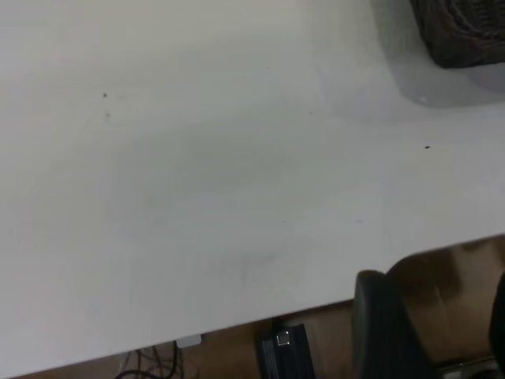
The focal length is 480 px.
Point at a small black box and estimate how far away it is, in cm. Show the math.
Pixel: (286, 352)
Endpoints: (256, 351), (309, 351)
Size in pixels = 309 - 256 = 53 px
True size ~ 12.0 cm
Distance from the camera = focal length * true size / size in pixels = 480 * 12.0 / 53 = 108.7 cm
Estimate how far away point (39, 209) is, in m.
0.43
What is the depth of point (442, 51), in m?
0.42
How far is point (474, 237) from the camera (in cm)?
41.7
